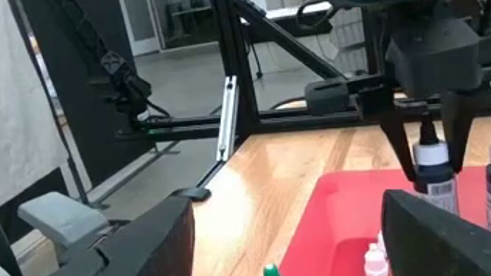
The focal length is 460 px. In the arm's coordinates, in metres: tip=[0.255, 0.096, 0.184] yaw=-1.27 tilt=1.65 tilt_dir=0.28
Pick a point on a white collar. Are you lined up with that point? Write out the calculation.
White collar: at (433, 154)
Where the gripper would land if lowered straight down: below the picture
Gap right in the picture ≈ 0.118 m
Gap up in the picture ≈ 0.234 m
Picture right, in the arm's axes = (cos(yaw), sin(yaw)) = (cos(-1.27), sin(-1.27)) = (0.296, -0.955)
Picture up, in the arm's axes = (-sin(yaw), cos(yaw)) = (0.955, 0.296)
Move = gap right * picture right + gap up * picture up = 0.118 * (0.296, -0.955) + 0.234 * (0.955, 0.296) = (0.258, -0.043) m
New position = tip + move = (0.255, 0.096) + (0.258, -0.043) = (0.513, 0.053) m
Length of the move = sqrt(0.258^2 + (-0.043)^2) = 0.262 m
Lined up (within 0.02 m)? 0.262 >= 0.02, so no
